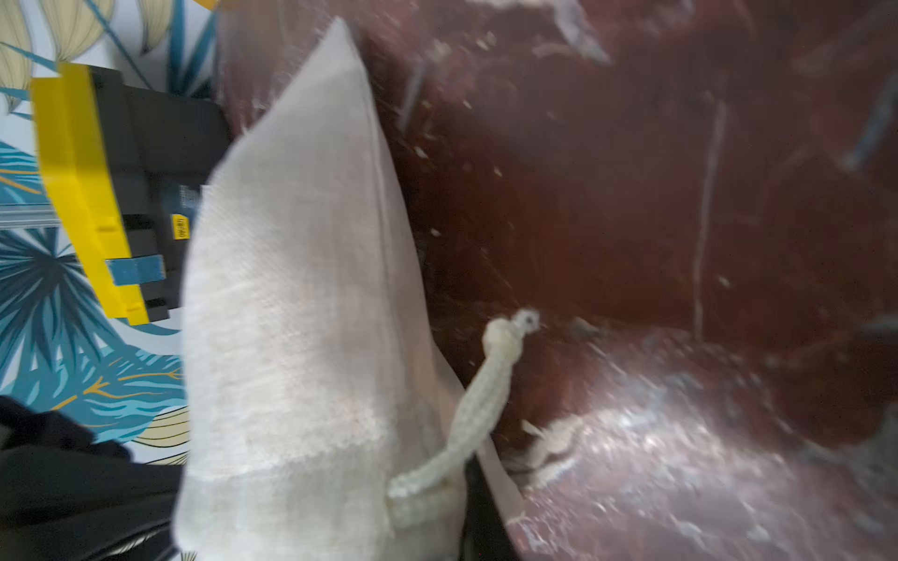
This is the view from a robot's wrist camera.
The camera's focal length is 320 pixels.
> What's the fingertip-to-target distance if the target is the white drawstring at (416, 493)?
1.0 inches
